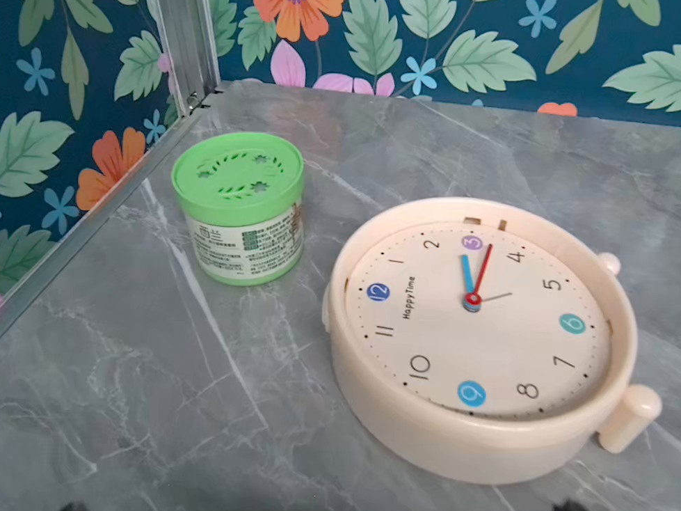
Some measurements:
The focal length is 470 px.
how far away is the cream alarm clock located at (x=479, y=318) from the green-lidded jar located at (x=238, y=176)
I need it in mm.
137 mm
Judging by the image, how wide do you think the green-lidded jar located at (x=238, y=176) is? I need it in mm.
60 mm
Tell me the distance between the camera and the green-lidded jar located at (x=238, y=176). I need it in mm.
245 mm
